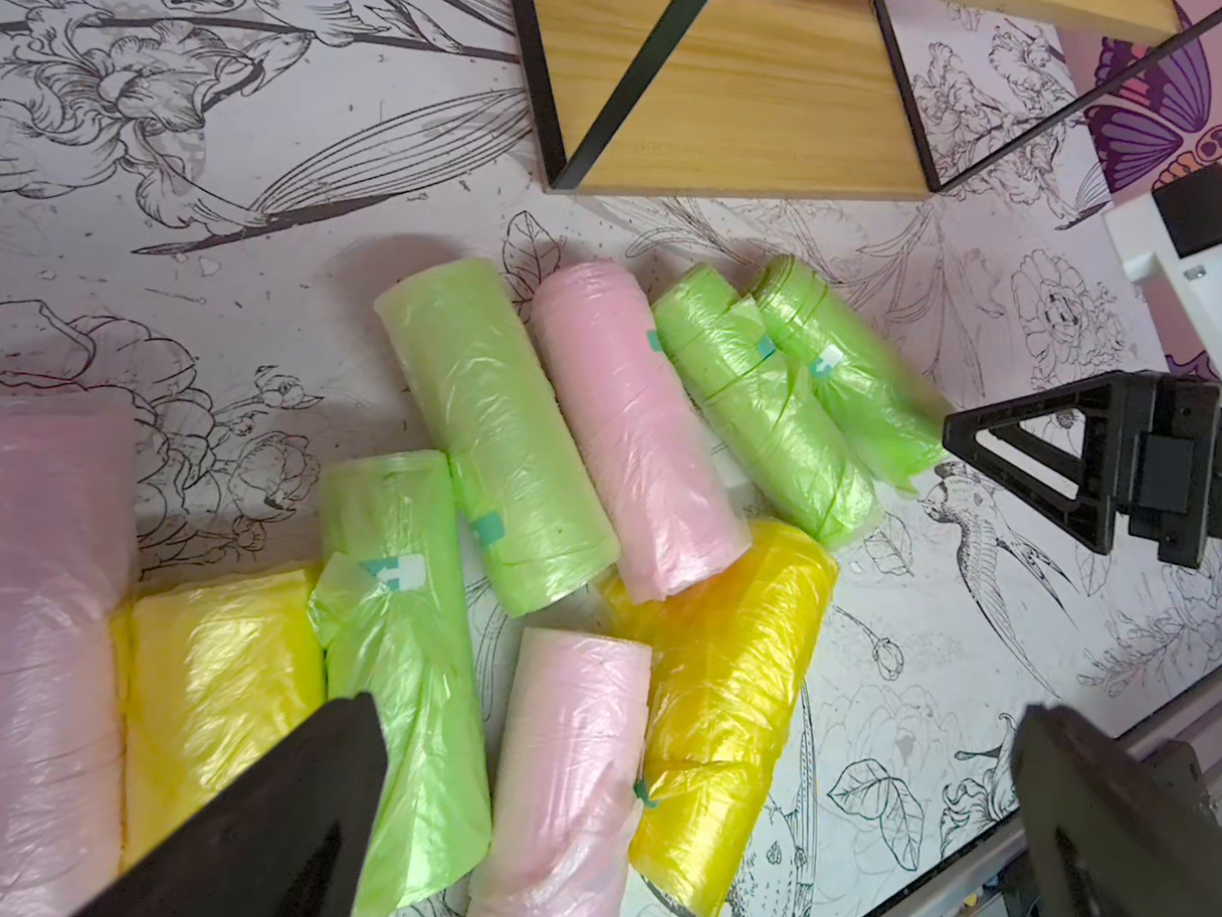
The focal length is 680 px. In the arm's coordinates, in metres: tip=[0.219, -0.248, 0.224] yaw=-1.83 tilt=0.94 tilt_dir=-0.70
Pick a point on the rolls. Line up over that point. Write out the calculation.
Rolls: at (499, 435)
Where the gripper would land: (460, 672)
Error right in the image ~ 0.006 m
Error up in the image ~ 0.078 m
Image right, in the arm's axes = (cos(yaw), sin(yaw)) = (cos(-1.83), sin(-1.83)) = (-0.256, -0.967)
Image up, in the arm's axes = (-sin(yaw), cos(yaw)) = (0.967, -0.256)
Move = error right * image right + error up * image up = 0.006 * (-0.256, -0.967) + 0.078 * (0.967, -0.256) = (0.074, -0.026) m
New position = tip + move = (0.219, -0.248) + (0.074, -0.026) = (0.293, -0.274) m
Length of the move = sqrt(0.074**2 + (-0.026)**2) = 0.078 m
Lined up before moving (within 0.02 m)? 0.078 >= 0.02, so no
